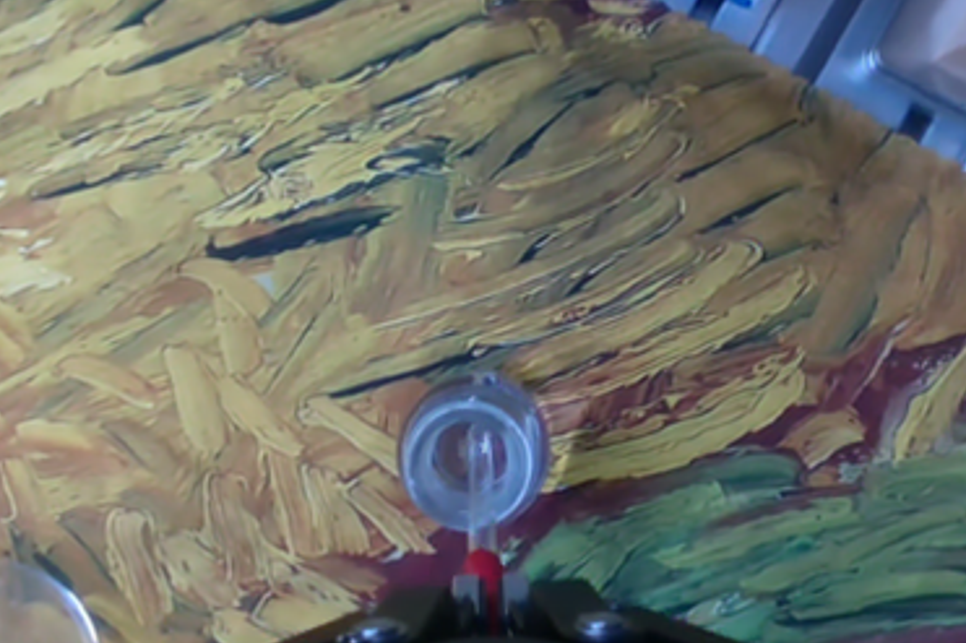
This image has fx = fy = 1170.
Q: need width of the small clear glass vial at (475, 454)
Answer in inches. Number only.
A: 1.7
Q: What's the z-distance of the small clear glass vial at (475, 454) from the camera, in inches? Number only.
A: 13.2
